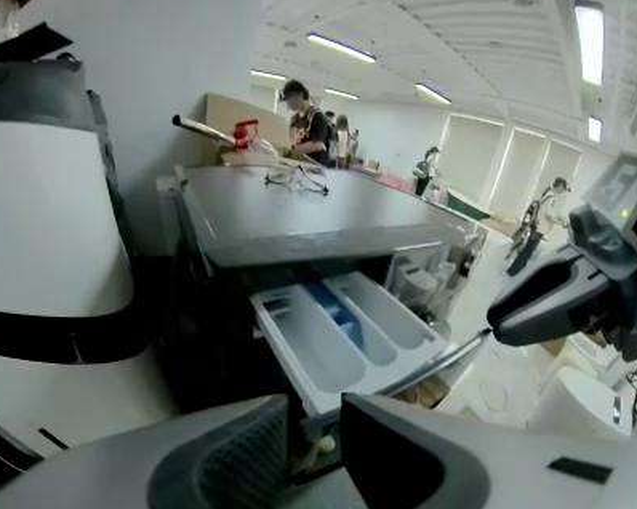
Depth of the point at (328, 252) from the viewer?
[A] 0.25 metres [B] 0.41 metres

A

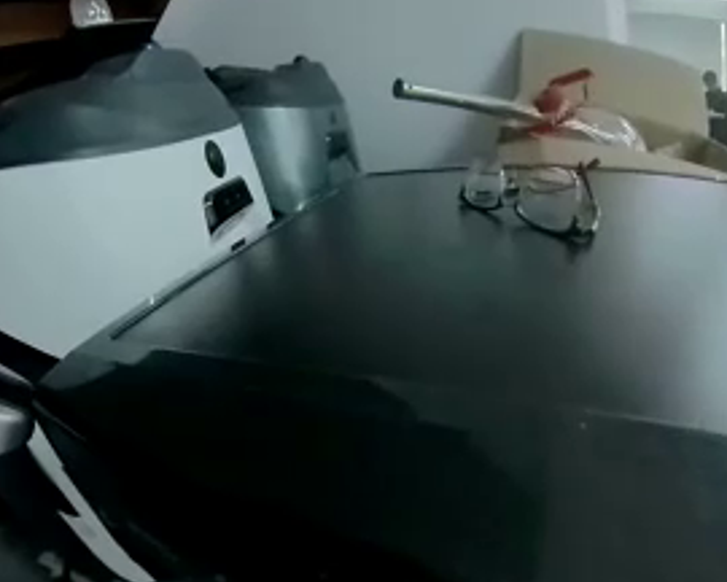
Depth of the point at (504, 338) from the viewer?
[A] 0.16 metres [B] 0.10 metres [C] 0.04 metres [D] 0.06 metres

A

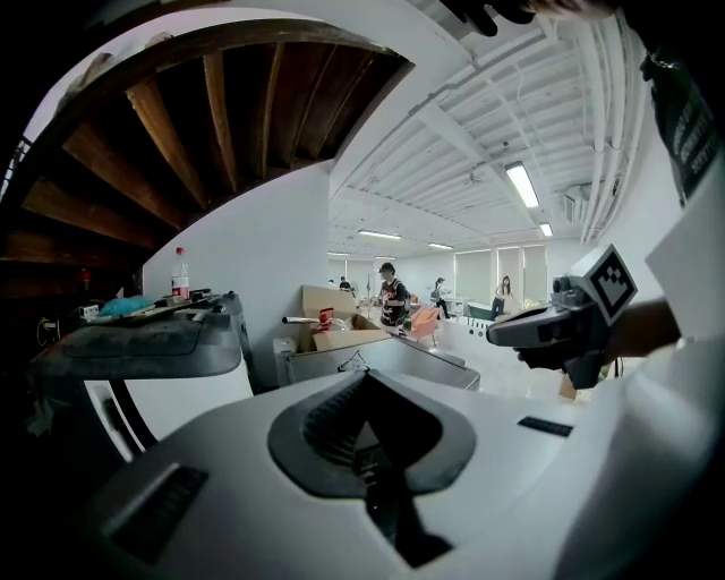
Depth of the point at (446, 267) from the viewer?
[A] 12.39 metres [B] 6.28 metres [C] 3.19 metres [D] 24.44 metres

B

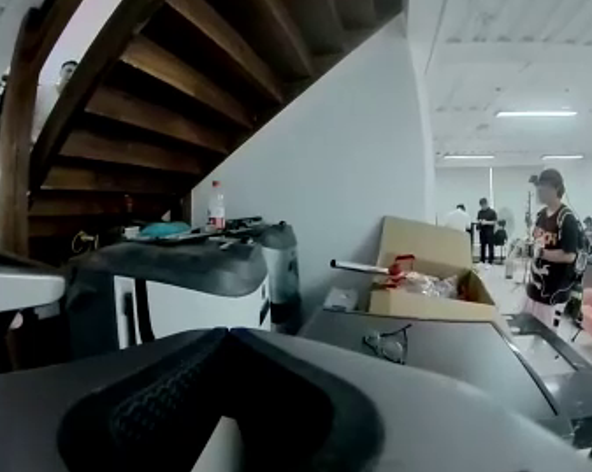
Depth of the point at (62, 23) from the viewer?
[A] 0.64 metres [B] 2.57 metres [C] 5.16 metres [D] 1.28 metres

A

